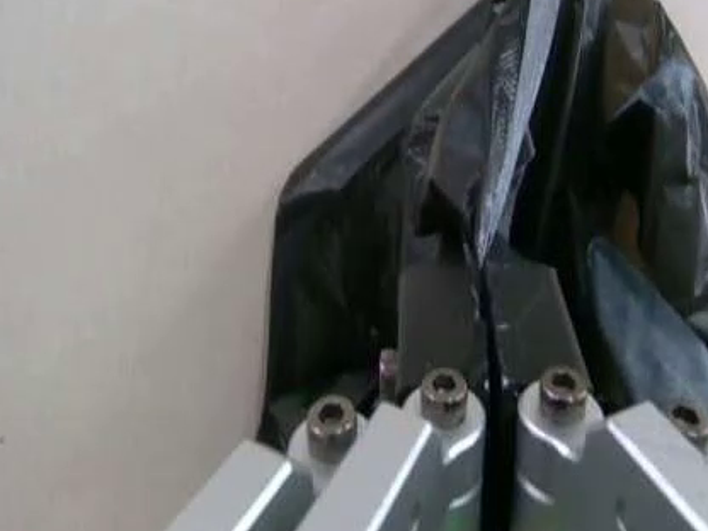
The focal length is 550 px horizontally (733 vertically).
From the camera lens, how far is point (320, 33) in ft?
0.972

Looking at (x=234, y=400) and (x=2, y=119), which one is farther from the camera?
(x=234, y=400)

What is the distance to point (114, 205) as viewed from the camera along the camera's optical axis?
29.5cm

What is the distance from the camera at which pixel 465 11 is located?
30.9 cm

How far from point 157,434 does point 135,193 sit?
4.13 inches

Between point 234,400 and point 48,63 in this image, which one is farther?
point 234,400

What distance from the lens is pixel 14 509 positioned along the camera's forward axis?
32.0 cm

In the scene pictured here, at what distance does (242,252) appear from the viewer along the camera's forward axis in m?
0.315

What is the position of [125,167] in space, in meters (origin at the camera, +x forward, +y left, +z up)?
(0.292, 0.114, 0.037)

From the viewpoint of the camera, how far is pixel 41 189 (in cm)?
28.6

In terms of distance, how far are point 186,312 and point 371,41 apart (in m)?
0.151

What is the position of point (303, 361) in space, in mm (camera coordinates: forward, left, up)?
(292, 24, -37)

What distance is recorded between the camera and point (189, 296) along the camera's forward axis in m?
0.314

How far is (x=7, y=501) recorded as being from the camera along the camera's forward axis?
0.319 meters

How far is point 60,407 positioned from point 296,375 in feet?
0.421

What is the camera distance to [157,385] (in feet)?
1.056

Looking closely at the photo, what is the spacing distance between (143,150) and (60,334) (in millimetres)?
85

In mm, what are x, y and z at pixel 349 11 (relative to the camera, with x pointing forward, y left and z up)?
(296, 1, 103)

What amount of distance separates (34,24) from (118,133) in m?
0.049

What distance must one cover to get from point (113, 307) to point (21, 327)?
43 mm
